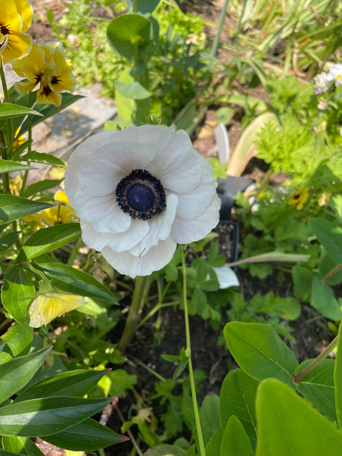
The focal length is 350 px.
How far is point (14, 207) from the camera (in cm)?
18.4
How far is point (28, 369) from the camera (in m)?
0.170
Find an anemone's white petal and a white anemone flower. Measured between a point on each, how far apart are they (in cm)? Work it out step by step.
Anemone's white petal: pixel (113, 166), depth ≈ 18.1 cm
White anemone flower: pixel (141, 196), depth ≈ 19.6 cm
Difference across the image ≈ 2.0 cm
Depth difference = 19.6 - 18.1 = 1.5 cm
Distance = sqrt(difference across the image^2 + depth difference^2) = sqrt(2.0^2 + 1.5^2) = 2.5 cm
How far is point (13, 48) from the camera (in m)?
0.198
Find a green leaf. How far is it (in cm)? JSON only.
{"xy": [63, 385], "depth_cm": 18.3}
